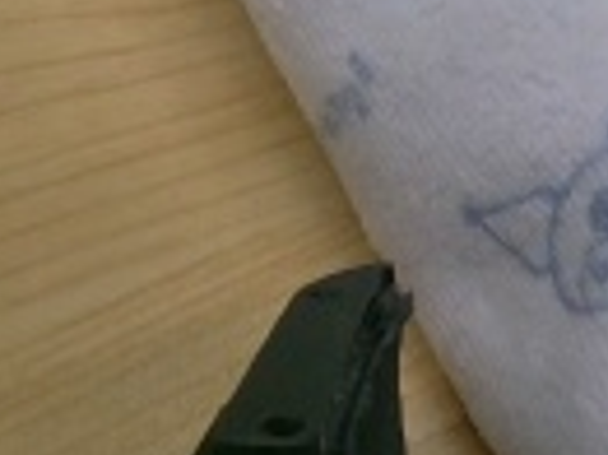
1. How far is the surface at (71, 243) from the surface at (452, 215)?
50 mm
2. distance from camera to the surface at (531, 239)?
108 mm
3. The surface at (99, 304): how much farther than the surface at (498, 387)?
21 mm
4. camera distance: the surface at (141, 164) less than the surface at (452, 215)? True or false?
false
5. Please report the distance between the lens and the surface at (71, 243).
136 mm
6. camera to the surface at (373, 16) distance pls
126 mm
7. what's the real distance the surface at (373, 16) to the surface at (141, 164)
39 mm
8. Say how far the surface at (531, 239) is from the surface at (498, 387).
17 mm
